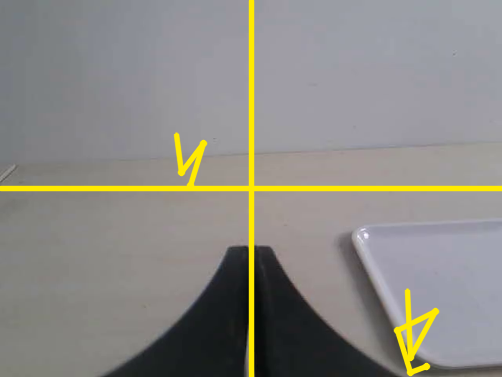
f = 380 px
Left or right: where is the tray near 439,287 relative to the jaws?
Right.
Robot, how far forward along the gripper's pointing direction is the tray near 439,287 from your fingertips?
225 mm.
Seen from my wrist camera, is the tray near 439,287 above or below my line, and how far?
Down 174 mm.
